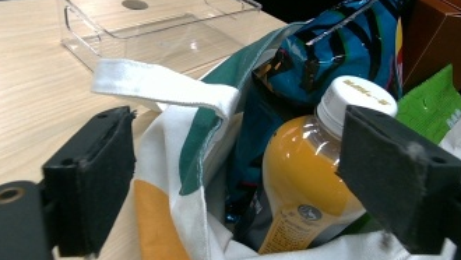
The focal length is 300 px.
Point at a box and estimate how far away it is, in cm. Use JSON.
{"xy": [112, 21], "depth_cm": 48.6}
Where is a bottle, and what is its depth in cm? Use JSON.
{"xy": [315, 206], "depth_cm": 14.5}
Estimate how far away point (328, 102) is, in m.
0.14
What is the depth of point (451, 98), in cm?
21.4
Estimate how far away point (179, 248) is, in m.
0.19
